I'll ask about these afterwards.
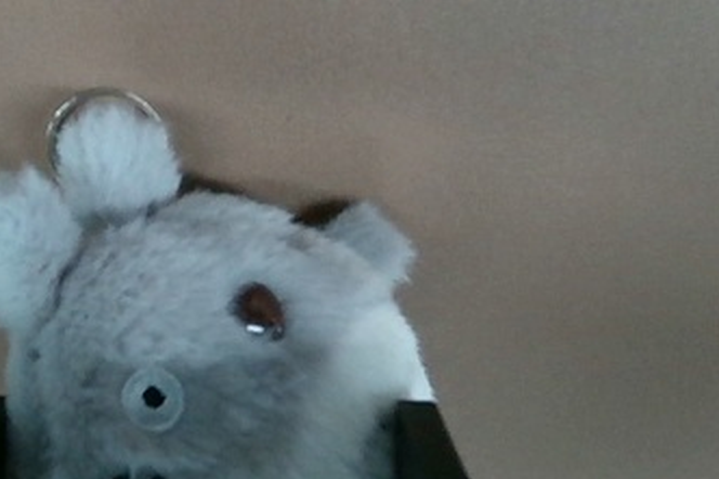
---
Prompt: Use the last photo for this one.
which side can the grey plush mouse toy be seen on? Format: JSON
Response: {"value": "left"}

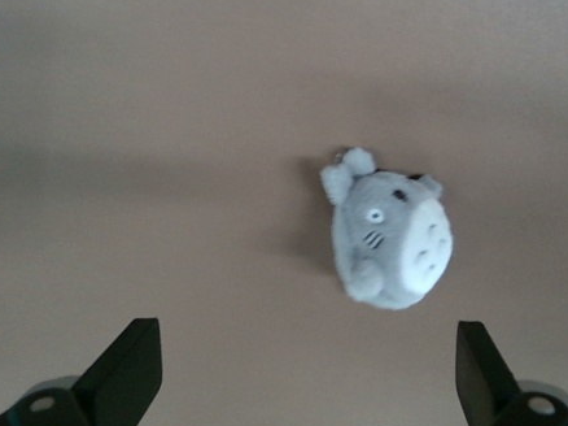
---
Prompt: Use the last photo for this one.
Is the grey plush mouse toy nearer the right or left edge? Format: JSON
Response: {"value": "right"}

